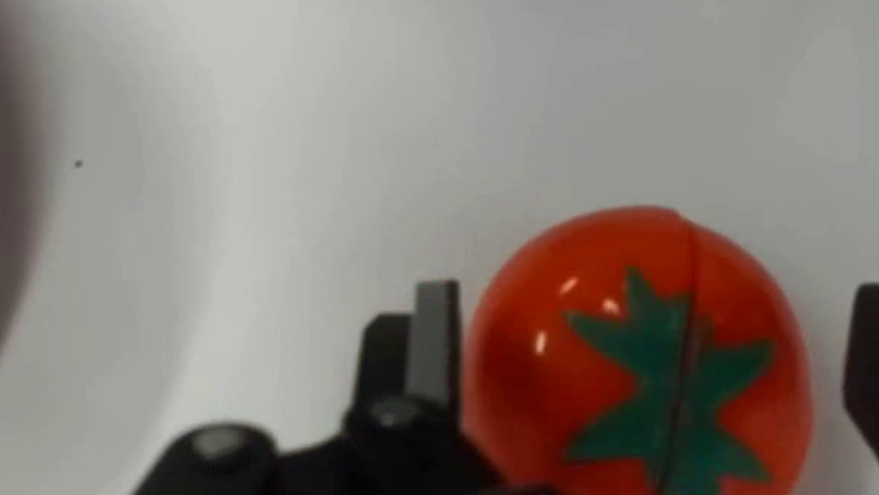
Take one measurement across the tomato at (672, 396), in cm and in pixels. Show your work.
True size: about 5.8 cm
Edge pixels: (497, 273), (797, 484)
Size in pixels = sqrt((797 - 497)^2 + (484 - 273)^2) = 367 px
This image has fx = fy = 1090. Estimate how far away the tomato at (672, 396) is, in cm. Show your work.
Distance = focal length * true size / size in pixels = 1090 * 5.8 / 367 = 17.2 cm
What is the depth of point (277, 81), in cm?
22.1
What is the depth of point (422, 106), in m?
0.218
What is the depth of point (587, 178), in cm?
21.5
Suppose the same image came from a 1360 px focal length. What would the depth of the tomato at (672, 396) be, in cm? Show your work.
Distance = focal length * true size / size in pixels = 1360 * 5.8 / 367 = 21.5 cm
